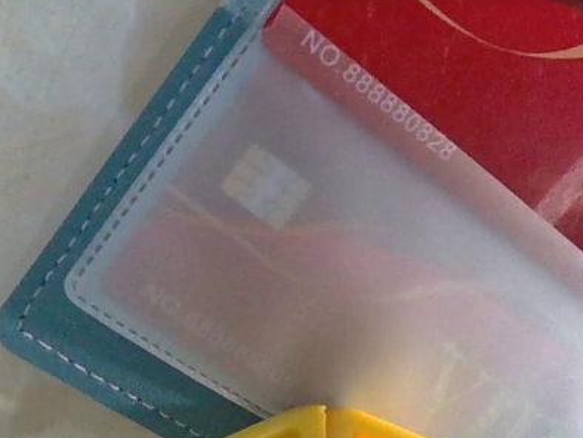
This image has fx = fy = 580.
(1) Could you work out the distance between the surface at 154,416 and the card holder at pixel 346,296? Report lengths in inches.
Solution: 1.4 inches
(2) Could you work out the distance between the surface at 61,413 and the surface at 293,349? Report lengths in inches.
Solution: 1.5 inches
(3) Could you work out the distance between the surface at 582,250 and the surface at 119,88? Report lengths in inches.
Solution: 3.0 inches
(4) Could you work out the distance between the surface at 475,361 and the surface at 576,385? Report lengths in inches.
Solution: 0.8 inches
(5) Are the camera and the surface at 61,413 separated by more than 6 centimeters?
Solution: Yes
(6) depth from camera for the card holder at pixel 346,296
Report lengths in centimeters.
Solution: 9.1 centimeters
